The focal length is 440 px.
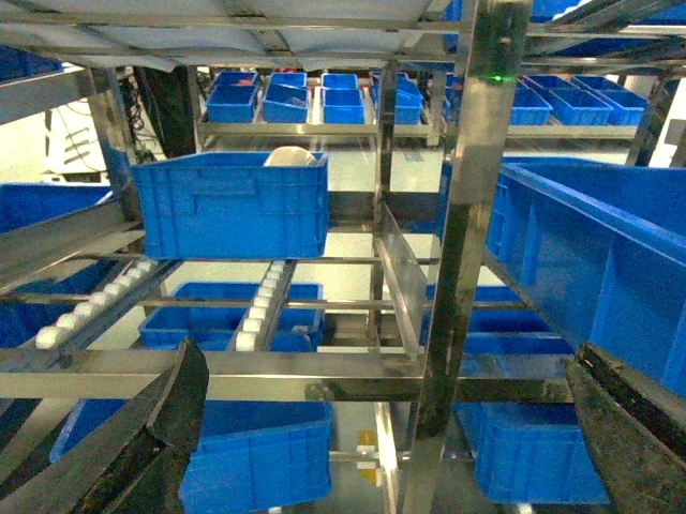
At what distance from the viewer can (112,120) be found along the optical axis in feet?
3.168

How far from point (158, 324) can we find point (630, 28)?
4.243 ft

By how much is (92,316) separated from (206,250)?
0.727ft

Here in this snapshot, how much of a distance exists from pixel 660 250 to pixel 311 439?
0.578m

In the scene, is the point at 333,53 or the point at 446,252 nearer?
the point at 446,252

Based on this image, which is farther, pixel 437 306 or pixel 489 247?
pixel 489 247

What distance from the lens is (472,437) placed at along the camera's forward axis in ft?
2.763

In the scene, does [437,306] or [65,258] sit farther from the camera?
[65,258]

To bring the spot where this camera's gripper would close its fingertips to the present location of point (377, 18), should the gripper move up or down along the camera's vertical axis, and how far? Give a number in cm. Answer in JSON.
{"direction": "up", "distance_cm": 32.5}

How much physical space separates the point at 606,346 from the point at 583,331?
36 millimetres

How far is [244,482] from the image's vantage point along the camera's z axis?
712 mm

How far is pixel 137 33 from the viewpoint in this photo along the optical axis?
0.585 meters

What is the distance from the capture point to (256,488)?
72.3 cm

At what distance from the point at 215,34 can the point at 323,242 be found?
1.245 feet

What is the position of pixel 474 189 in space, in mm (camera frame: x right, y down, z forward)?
(98, -65, 359)

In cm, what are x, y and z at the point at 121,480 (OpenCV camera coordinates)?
(-3.6, 3.3, 6.7)

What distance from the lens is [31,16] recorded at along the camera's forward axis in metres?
0.498

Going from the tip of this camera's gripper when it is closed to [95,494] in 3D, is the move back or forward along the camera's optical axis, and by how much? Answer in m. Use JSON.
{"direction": "back", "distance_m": 0.038}

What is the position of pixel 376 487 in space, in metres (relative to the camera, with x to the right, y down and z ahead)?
(0.052, 0.544, 1.065)

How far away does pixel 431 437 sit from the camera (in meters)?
0.518

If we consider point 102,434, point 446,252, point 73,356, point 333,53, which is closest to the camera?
point 102,434

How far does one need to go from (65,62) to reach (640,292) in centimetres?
106.9

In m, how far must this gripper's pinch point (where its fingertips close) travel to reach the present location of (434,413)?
0.427

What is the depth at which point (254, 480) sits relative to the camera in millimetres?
715

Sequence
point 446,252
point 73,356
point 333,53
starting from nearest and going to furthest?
1. point 446,252
2. point 73,356
3. point 333,53

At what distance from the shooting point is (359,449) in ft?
3.782

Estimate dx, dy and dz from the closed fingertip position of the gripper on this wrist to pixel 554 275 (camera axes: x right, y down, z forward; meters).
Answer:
(0.240, -0.013, 0.442)
